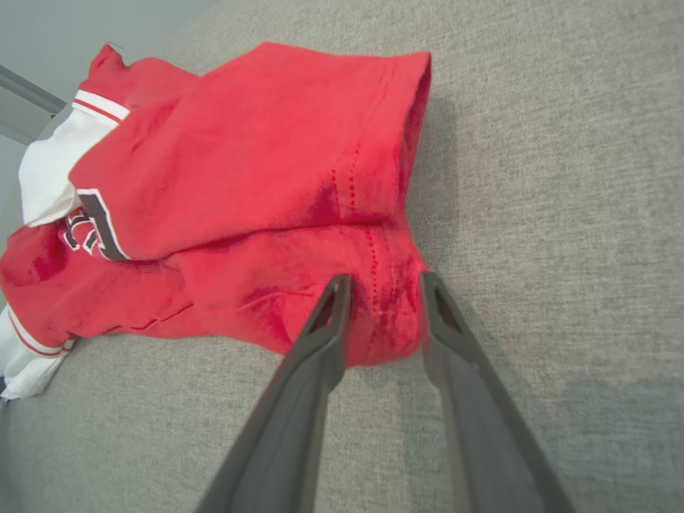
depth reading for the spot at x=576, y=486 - 9 cm
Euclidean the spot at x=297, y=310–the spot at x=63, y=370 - 24 cm
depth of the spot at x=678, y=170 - 10 cm
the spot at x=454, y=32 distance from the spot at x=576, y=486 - 18 cm
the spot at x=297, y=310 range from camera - 11 cm
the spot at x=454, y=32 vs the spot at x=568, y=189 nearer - the spot at x=568, y=189
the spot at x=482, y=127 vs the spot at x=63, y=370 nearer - the spot at x=482, y=127
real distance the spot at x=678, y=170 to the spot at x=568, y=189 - 3 cm
